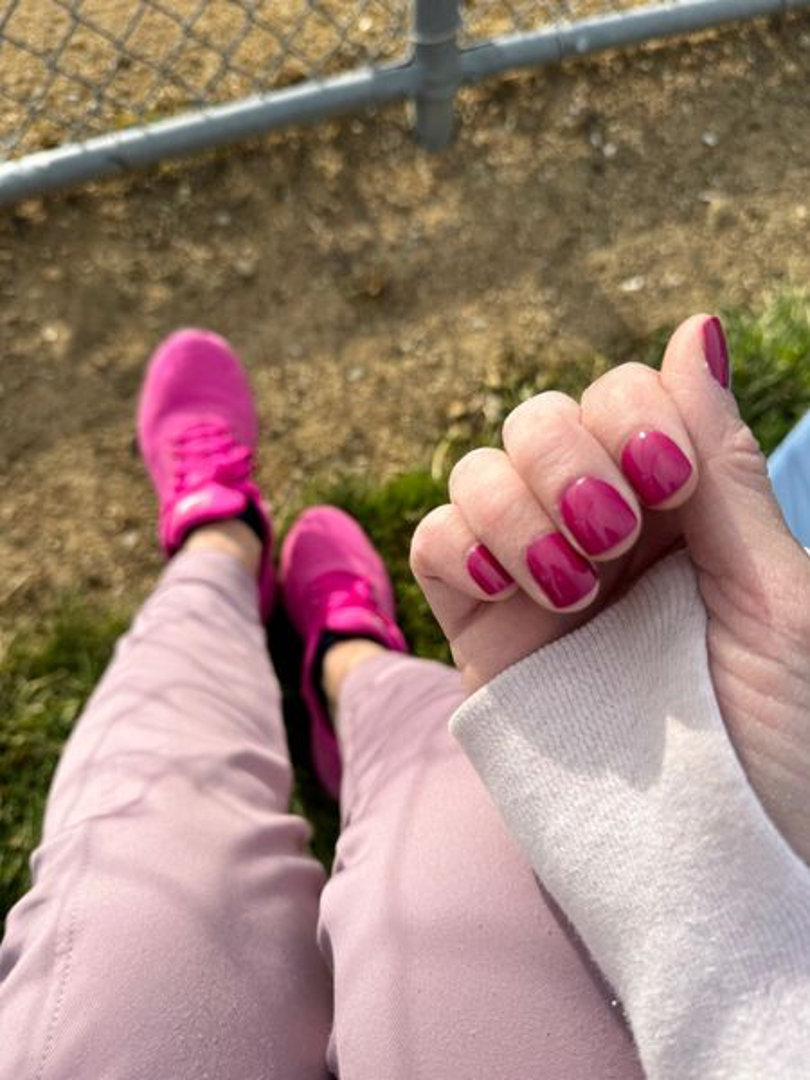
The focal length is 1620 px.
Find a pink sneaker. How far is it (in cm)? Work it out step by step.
Pixel: (332, 607)
Edges: (335, 506), (335, 798)
Apparent size = 798 - 506 = 292 px
Actual size ~ 22.0 cm
Depth = focal length * actual size / apparent size = 1620 * 22.0 / 292 = 122.1 cm
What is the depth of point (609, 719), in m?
0.67
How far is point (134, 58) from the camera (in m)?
1.36
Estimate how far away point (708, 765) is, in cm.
63.7
